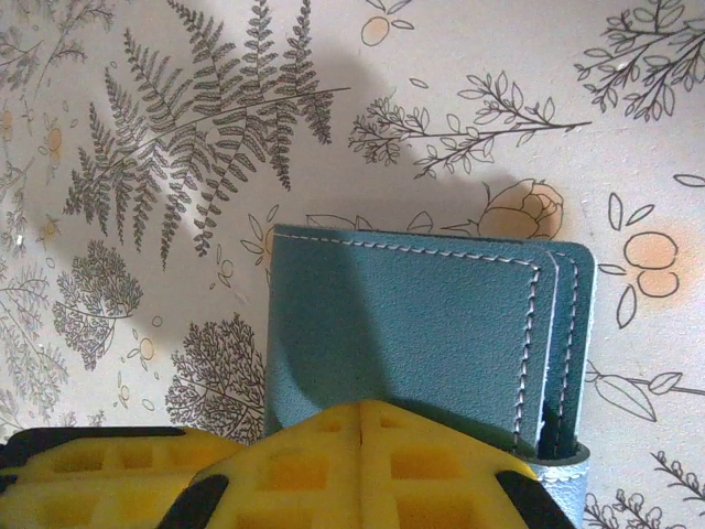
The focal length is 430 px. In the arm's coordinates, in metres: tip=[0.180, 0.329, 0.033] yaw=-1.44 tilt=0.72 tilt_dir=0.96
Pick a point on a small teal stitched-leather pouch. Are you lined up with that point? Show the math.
Small teal stitched-leather pouch: at (461, 331)
Where the gripper would land if lowered straight down: (408, 400)
Gap right in the image ≈ 0.022 m
Gap up in the image ≈ 0.021 m
Image right, in the arm's axes = (cos(yaw), sin(yaw)) = (cos(-1.44), sin(-1.44)) = (0.130, -0.991)
Image up, in the arm's axes = (-sin(yaw), cos(yaw)) = (0.991, 0.130)
Move = gap right * image right + gap up * image up = 0.022 * (0.130, -0.991) + 0.021 * (0.991, 0.130) = (0.024, -0.019) m
New position = tip + move = (0.180, 0.329) + (0.024, -0.019) = (0.204, 0.310) m
Distance to move = sqrt(0.024^2 + (-0.019)^2) = 0.031 m
Lined up (within 0.02 m)? 0.031 >= 0.02, so no
